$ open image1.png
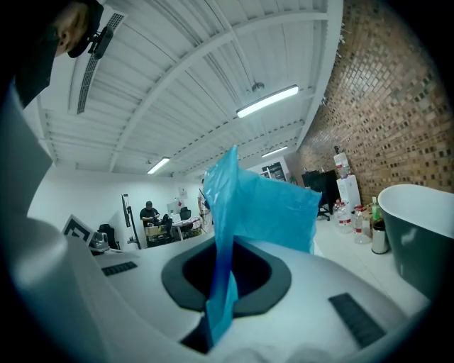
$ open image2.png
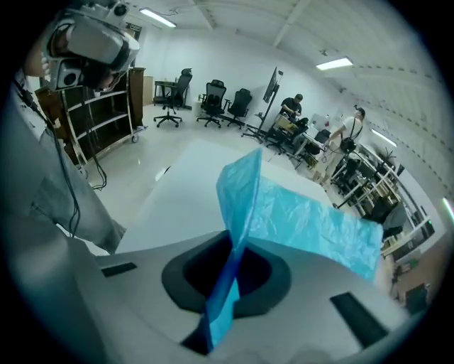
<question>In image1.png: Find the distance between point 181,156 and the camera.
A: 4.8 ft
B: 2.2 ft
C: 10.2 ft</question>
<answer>C: 10.2 ft</answer>
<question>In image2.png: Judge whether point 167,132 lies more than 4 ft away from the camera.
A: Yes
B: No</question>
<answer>A: Yes</answer>
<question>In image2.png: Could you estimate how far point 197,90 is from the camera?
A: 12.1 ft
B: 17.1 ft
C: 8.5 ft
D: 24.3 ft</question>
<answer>C: 8.5 ft</answer>
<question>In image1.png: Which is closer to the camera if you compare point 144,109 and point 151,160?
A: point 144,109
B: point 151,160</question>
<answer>A: point 144,109</answer>
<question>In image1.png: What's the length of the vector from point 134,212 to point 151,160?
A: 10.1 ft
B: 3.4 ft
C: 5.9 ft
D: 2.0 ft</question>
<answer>C: 5.9 ft</answer>
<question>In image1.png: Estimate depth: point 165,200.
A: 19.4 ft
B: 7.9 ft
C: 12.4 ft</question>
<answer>C: 12.4 ft</answer>
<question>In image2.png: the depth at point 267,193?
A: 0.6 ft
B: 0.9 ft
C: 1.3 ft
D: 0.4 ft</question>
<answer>B: 0.9 ft</answer>
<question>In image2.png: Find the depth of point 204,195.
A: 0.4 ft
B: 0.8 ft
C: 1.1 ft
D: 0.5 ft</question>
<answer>B: 0.8 ft</answer>
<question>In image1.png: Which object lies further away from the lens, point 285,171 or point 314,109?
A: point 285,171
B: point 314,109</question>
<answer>A: point 285,171</answer>
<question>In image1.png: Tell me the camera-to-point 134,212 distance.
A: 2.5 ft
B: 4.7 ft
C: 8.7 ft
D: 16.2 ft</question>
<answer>C: 8.7 ft</answer>
